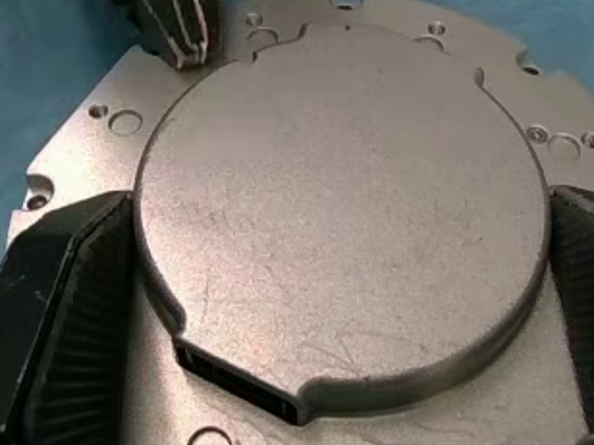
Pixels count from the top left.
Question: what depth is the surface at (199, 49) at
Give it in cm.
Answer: 11.5

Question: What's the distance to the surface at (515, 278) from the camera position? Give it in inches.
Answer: 3.7

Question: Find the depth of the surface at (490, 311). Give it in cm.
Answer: 9.2

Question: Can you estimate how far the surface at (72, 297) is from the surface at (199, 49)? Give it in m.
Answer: 0.052

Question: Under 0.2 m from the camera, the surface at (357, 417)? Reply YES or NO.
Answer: YES.

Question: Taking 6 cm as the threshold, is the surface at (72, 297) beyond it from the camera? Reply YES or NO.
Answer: YES.

